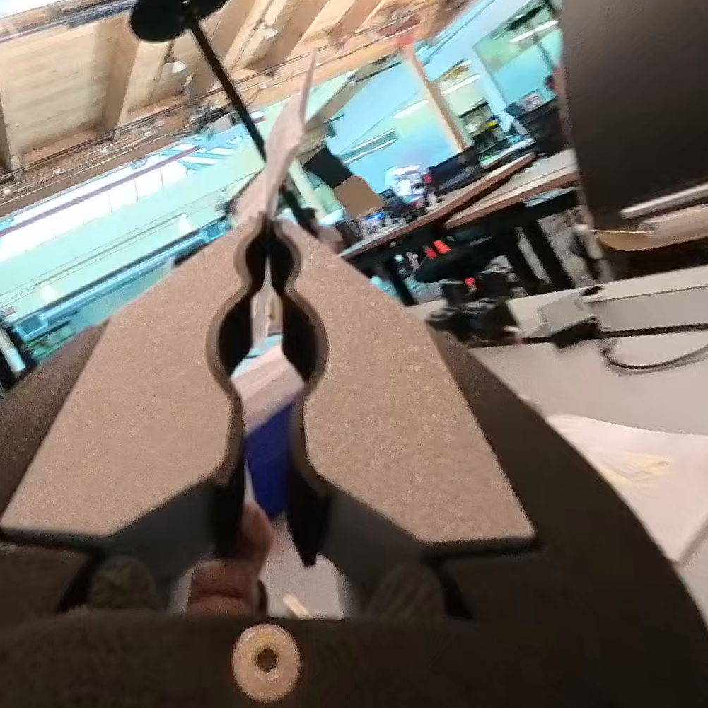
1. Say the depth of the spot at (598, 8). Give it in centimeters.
54.7 centimeters
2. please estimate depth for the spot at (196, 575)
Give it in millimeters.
332 millimeters
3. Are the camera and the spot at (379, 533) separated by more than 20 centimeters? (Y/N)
N
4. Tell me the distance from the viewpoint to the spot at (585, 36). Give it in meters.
0.559 meters
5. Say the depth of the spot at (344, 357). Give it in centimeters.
9.1 centimeters
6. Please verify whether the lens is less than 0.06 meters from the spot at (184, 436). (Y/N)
N
